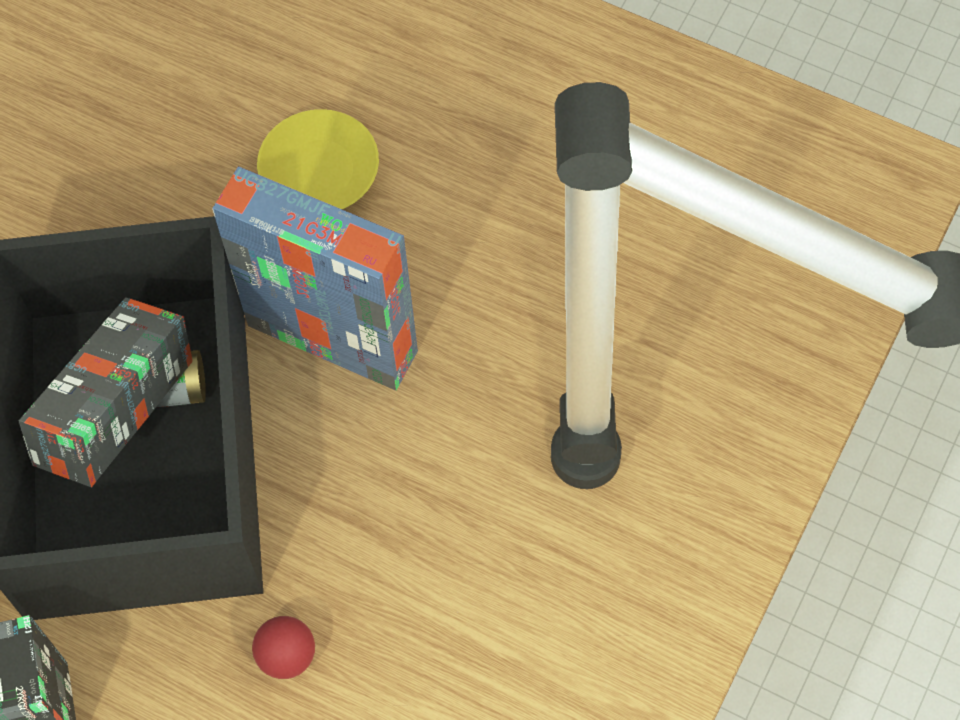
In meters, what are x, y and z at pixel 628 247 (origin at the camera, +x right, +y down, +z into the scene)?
(0.175, -0.133, 2.247)

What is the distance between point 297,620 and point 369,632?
0.088 metres

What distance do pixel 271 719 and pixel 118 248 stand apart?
1.772 feet

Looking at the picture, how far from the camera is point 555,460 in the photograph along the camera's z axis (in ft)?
6.894

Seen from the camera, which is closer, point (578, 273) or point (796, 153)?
point (578, 273)

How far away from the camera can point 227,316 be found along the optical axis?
2.031 m

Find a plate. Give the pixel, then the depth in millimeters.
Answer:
(321,156), 2304 millimeters

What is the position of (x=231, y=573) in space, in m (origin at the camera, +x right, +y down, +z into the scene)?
(-0.262, 0.225, 2.006)

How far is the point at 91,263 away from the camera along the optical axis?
2120 millimetres

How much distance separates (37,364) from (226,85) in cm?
42.8

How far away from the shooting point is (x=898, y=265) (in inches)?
63.11

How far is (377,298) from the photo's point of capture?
196.7cm

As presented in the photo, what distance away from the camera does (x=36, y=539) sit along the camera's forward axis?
2.107m

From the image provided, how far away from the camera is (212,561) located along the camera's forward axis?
6.450 ft

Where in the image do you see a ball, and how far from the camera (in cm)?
(283, 647), 198.4 cm

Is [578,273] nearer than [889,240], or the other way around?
[578,273]

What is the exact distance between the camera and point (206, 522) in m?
2.111

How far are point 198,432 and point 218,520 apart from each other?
11.0cm

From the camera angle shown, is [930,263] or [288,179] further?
[288,179]
